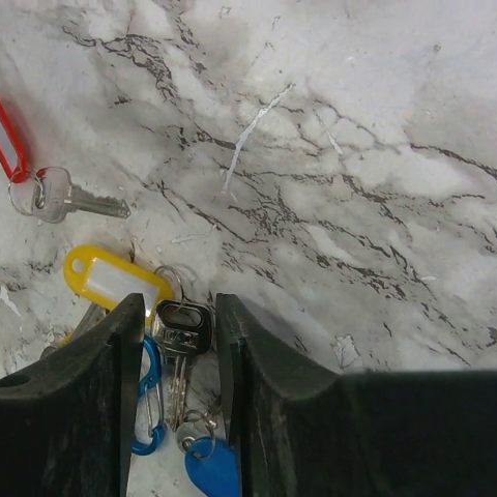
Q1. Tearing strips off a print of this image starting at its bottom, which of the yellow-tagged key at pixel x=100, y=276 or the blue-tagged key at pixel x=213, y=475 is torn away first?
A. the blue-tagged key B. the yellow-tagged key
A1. A

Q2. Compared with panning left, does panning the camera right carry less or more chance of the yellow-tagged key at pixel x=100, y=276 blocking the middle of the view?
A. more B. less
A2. B

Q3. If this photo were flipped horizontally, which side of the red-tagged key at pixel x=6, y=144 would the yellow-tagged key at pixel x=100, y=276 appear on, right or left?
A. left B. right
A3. A

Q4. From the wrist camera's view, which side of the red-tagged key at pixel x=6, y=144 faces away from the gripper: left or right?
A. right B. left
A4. B

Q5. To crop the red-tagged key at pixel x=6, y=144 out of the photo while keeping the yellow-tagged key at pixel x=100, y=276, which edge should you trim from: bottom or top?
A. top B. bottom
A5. A

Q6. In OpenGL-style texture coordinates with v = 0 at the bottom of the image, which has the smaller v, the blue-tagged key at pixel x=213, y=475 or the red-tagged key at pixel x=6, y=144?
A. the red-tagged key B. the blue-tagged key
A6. B

